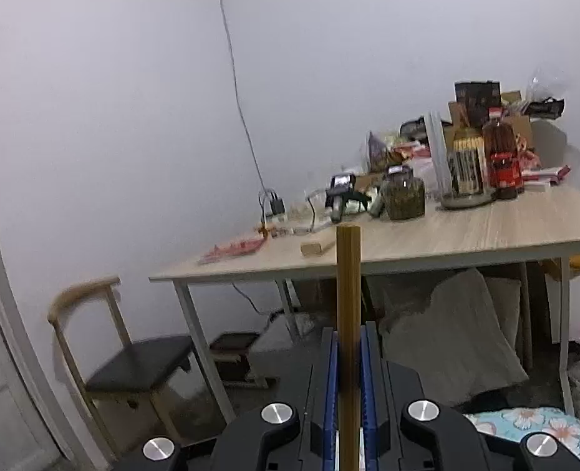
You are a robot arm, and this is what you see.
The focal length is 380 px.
I'd like to know the distance between the spot at pixel (438, 334) and the spot at pixel (241, 60).
(A) 1.06 m
(B) 3.90 m
(C) 2.04 m
Answer:
(C) 2.04 m
I'd like to know the distance between the spot at pixel (294, 165) and the spot at pixel (221, 53).
(A) 0.90 m
(B) 0.62 m
Answer:
(A) 0.90 m
I'd like to know the distance between the spot at pixel (223, 167) and the spot at pixel (268, 13).
(A) 1.04 m
(B) 1.50 m
(C) 0.72 m
Answer:
(A) 1.04 m
Distance of the spot at pixel (438, 334) from the lens?
(A) 1.19 m
(B) 1.73 m
Answer:
(A) 1.19 m
what is distance of the spot at pixel (490, 122) to the camera
(A) 1.53 m
(B) 1.04 m
(C) 2.26 m
(D) 0.71 m
Answer:
(B) 1.04 m
So how far away from us is the spot at pixel (268, 13) in this picture?
(A) 0.45 m
(B) 2.16 m
(C) 0.21 m
(D) 0.99 m
Answer:
(B) 2.16 m
the depth at the spot at pixel (223, 167)?
(A) 0.46 m
(B) 1.00 m
(C) 2.19 m
Answer:
(C) 2.19 m
Camera-to-spot at pixel (294, 165) range?
(A) 2.29 m
(B) 4.12 m
Answer:
(A) 2.29 m
